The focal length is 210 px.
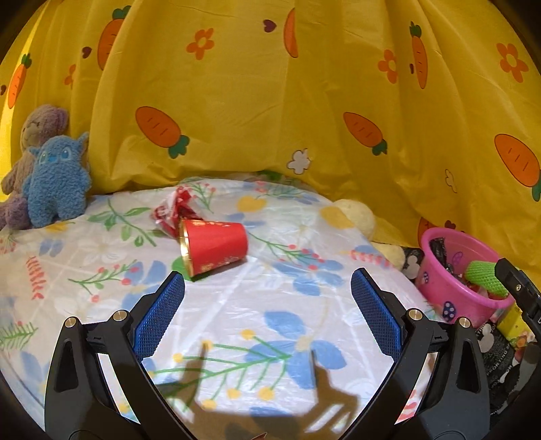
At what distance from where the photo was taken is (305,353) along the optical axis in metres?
0.17

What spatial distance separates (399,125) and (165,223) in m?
0.57

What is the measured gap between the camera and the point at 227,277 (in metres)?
0.26

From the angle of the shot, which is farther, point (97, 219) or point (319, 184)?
point (319, 184)

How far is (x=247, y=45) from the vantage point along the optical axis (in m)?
0.30

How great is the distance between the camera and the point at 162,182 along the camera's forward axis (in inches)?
17.66

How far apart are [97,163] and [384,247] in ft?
2.33

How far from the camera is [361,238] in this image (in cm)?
38.0

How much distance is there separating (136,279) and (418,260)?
25.85 inches

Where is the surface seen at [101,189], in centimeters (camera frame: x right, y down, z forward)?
(-39.2, -6.2, 36.6)

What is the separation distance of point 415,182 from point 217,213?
53.1cm

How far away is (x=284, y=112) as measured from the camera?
1.277 ft

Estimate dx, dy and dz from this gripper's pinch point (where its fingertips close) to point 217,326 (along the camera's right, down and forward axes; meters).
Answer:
(-0.053, 0.082, 0.060)

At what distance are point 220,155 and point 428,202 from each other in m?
0.58

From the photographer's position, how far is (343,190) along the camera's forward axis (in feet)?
2.05

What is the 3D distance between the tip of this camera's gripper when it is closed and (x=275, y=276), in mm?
149

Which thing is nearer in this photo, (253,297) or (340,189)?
(253,297)

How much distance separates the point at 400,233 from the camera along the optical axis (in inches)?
22.63

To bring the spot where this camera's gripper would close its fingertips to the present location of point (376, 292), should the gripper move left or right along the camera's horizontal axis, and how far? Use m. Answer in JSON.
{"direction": "right", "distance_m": 0.051}

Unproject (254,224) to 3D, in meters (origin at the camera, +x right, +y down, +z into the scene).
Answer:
(-0.025, 0.015, 0.379)

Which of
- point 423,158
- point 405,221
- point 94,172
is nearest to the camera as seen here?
point 94,172

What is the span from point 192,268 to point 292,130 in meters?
0.35

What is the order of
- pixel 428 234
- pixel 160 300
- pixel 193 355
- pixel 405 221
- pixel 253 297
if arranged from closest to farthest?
1. pixel 160 300
2. pixel 193 355
3. pixel 253 297
4. pixel 428 234
5. pixel 405 221

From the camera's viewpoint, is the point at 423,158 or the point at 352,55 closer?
the point at 352,55

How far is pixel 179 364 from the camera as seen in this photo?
0.464 ft

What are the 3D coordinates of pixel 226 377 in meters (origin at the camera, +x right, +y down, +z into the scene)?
(-0.037, 0.145, 0.140)

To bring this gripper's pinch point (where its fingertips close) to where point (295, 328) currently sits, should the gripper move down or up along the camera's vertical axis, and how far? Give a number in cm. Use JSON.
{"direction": "down", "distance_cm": 8.9}
